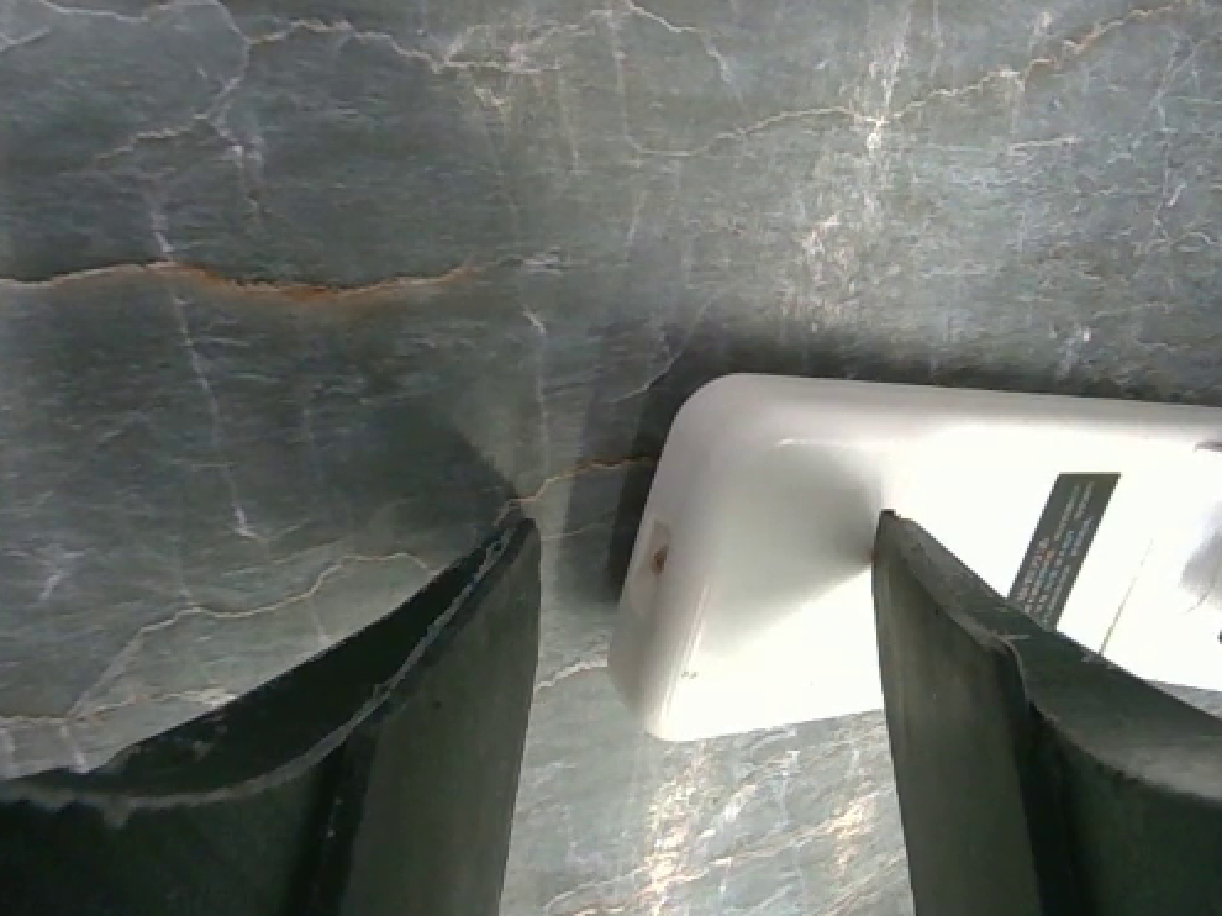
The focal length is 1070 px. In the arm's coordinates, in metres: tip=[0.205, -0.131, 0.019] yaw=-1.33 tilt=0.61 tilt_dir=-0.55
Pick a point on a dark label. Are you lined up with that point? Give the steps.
Dark label: pixel (1077, 502)
Spot straight below the gripper: (704, 550)
Error right in the picture ≈ 0.066 m
Error up in the picture ≈ -0.008 m (as if seen from straight overhead; perspective puts the point's pixel above the landing spot)
Picture right, in the arm's axes = (cos(yaw), sin(yaw)) = (cos(-1.33), sin(-1.33)) = (0.238, -0.971)
Picture up, in the arm's axes = (-sin(yaw), cos(yaw)) = (0.971, 0.238)
Move = error right · picture right + error up · picture up = 0.066 · (0.238, -0.971) + (-0.008) · (0.971, 0.238) = (0.008, -0.066) m
Goal = tip + move = (0.205, -0.131) + (0.008, -0.066) = (0.213, -0.197) m
Length of the move = √(0.008² + (-0.066)²) = 0.066 m
Lined up (within 0.02 m)? 0.066 ≥ 0.02, so no
